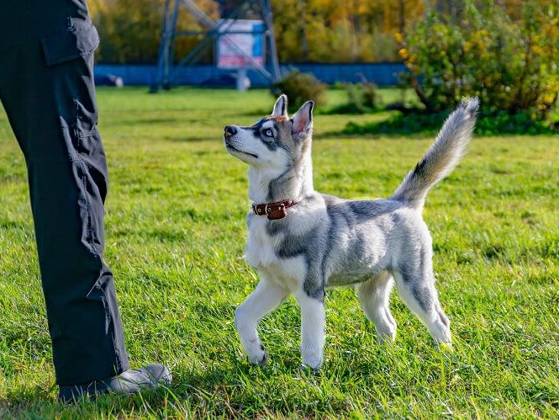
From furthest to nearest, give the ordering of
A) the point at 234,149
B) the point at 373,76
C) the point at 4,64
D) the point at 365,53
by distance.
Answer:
the point at 365,53, the point at 373,76, the point at 234,149, the point at 4,64

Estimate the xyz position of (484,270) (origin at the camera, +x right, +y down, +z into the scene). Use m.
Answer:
(1.24, 0.37, 4.74)

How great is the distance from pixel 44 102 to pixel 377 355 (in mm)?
1679

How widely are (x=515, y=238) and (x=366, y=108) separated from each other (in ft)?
51.1

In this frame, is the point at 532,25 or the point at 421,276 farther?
the point at 532,25

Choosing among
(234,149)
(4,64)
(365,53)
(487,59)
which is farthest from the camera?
(365,53)

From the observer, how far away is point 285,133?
3.45 metres

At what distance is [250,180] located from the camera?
3.43m

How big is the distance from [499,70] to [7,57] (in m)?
12.3

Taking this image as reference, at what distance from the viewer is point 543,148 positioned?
11.2 m

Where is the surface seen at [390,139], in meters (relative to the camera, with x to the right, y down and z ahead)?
(1.87, -1.19, 13.15)

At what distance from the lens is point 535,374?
3.01m

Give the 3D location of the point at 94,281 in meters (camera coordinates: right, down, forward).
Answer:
(-0.66, 0.25, 2.78)

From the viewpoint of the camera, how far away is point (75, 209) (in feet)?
8.99

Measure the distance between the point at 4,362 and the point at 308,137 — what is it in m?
1.64

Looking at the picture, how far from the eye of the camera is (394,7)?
2161 inches

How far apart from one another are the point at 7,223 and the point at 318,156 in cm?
536

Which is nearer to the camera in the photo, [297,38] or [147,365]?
[147,365]

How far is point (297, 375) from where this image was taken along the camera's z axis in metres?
3.14

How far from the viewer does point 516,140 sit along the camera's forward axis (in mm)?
12338

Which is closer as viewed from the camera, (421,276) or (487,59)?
(421,276)

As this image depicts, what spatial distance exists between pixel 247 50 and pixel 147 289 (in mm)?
38921

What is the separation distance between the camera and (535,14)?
46.0ft
